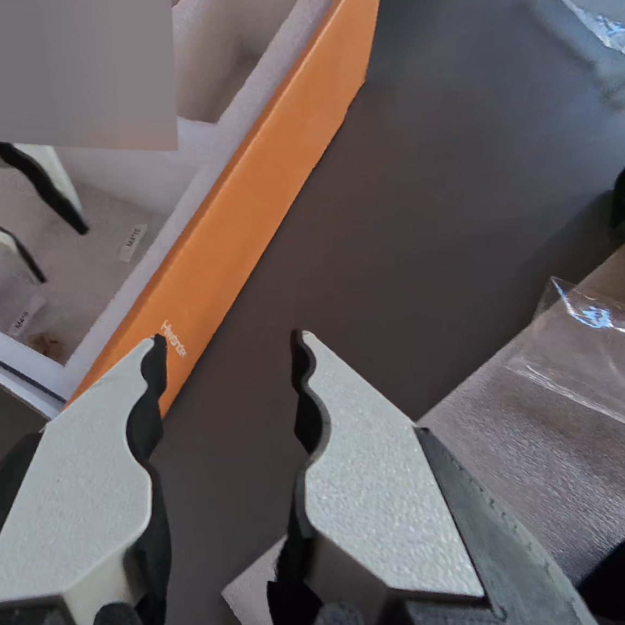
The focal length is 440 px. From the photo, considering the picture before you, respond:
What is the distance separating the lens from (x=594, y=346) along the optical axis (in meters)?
0.24

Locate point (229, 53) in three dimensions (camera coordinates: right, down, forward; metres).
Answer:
(-0.058, -0.163, 0.304)

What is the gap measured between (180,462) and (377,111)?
0.26 meters

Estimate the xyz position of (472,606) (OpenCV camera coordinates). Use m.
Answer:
(0.022, 0.042, 0.061)

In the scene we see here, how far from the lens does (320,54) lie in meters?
0.23

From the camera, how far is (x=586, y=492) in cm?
21.3

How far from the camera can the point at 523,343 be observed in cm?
24.5

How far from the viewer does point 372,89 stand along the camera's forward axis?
0.33m

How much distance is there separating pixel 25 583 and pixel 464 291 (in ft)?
0.81

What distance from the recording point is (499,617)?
6.0cm

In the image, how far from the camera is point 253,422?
0.748 feet

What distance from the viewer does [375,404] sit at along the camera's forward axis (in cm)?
10.3

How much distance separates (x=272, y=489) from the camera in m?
0.21

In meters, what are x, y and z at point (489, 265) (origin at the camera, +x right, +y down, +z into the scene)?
(0.093, -0.022, 0.269)
